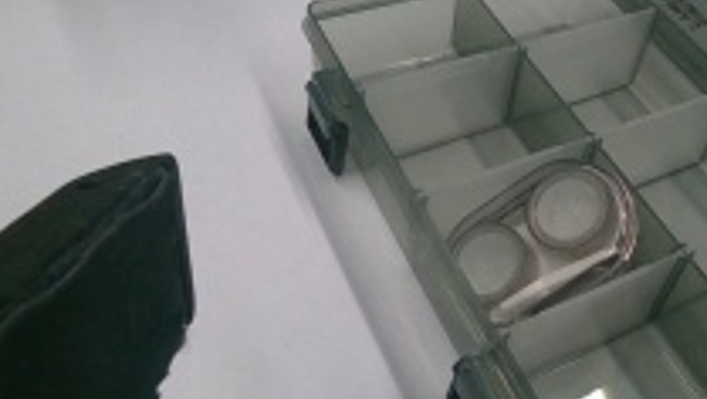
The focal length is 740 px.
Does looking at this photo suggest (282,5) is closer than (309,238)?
No

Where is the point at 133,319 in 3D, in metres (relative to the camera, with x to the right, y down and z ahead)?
(-0.022, 0.012, 0.082)

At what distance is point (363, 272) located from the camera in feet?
0.82

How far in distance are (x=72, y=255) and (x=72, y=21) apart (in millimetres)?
284

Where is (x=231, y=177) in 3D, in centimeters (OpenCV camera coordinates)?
(-4.3, -0.8, 27.6)

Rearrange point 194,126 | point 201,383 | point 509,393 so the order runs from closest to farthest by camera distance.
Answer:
point 509,393
point 201,383
point 194,126

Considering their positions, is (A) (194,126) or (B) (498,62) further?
(A) (194,126)

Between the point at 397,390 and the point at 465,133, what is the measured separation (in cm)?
10.3

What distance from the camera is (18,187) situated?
0.27 meters

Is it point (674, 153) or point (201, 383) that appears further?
point (674, 153)

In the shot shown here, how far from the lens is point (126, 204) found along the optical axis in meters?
0.08

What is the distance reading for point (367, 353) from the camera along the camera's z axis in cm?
23.3

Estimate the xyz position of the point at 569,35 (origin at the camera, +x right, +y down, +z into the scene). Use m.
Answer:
(0.080, -0.061, 0.262)

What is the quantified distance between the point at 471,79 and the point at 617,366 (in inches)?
4.30

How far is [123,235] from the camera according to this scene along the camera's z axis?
0.08 metres

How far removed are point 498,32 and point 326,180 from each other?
8.5 centimetres

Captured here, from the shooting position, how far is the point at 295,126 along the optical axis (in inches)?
11.44

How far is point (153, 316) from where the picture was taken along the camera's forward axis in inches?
3.37

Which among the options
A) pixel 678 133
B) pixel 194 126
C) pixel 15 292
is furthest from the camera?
pixel 194 126

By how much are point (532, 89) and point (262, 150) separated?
0.10 meters

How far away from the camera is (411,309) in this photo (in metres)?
0.24

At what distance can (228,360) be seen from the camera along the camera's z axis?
23.3 cm
